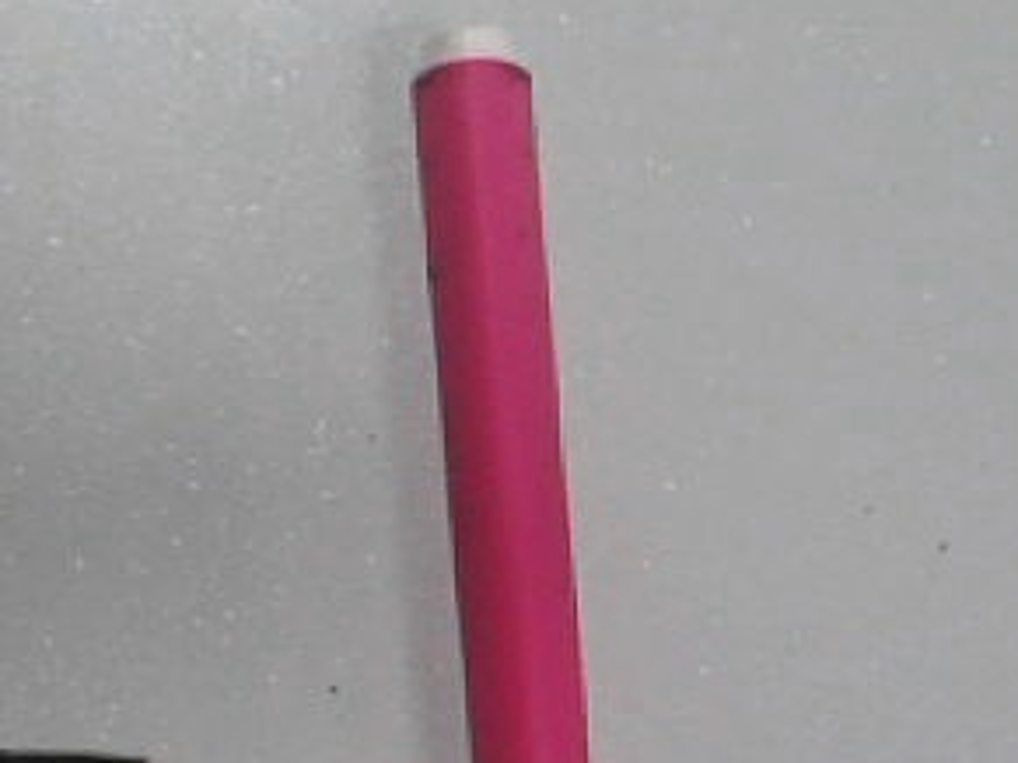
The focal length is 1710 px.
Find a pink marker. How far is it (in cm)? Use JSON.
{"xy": [484, 267], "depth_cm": 21.6}
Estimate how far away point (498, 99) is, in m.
0.22
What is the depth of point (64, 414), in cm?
22.4
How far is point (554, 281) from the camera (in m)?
0.23
